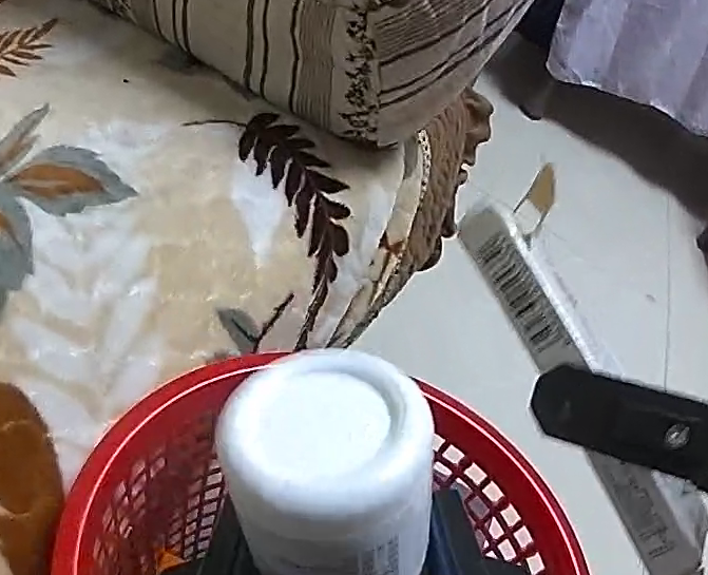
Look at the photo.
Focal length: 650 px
- Looking at this photo, is the spot at (452, 116) farther from the camera than the red basket near (127, 474)?
A. Yes
B. No
- A. Yes
- If you measured from the camera, would the spot at (461, 317) or the white bottle near (332, 484) be closer?
A. the spot at (461, 317)
B. the white bottle near (332, 484)
- B. the white bottle near (332, 484)
- The white bottle near (332, 484) and the red basket near (127, 474): distance?
A. 172 mm
B. 83 mm
- A. 172 mm
- Relative to the camera, is the spot at (616, 202) farther off than the spot at (318, 69)?
A. No
B. Yes
- B. Yes
- Checking: how far is the spot at (500, 497) from the spot at (318, 69)?
A. 270 mm
B. 441 mm
C. 723 mm
- A. 270 mm
